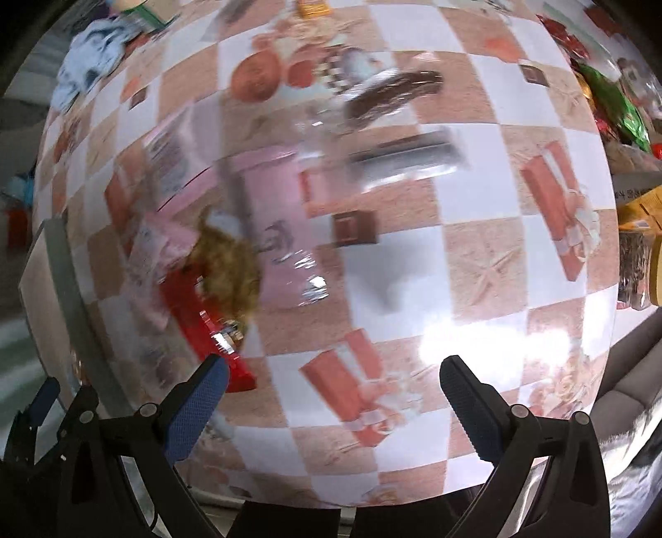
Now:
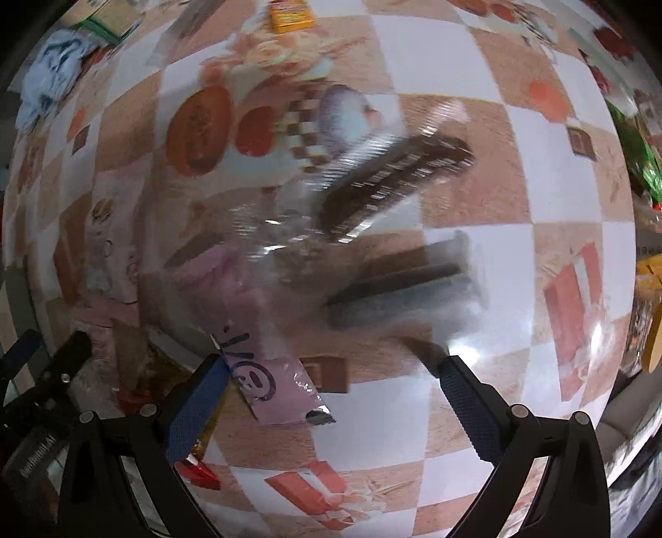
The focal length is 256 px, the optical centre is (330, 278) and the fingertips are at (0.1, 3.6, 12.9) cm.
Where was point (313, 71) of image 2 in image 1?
[333, 41]
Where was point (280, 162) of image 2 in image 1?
[319, 90]
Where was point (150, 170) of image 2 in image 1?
[218, 103]
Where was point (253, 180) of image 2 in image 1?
[301, 101]
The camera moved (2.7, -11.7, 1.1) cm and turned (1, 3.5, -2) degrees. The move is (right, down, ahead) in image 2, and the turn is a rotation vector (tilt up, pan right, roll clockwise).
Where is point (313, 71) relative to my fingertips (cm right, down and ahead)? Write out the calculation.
Match in image 1: (333, 41)
Lens distortion: too large to triangulate
Depth by eye ≈ 9.9 cm
Right of the camera ≈ -0.9 cm
Down from the camera ≈ -10.5 cm
Offset = (right, down, depth) - fingertips = (-0.9, -10.5, 9.9) - (0.1, 3.6, 12.9) = (-1.0, -14.1, -3.0) cm
Between the fingers? no
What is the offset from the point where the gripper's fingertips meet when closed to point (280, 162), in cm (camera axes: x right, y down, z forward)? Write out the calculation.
Match in image 1: (319, 90)
Lens distortion: too large to triangulate
Depth by eye ≈ 11.1 cm
Right of the camera ≈ -2.4 cm
Down from the camera ≈ -5.5 cm
Offset = (right, down, depth) - fingertips = (-2.4, -5.5, 11.1) - (0.1, 3.6, 12.9) = (-2.5, -9.1, -1.8) cm
Between the fingers? no
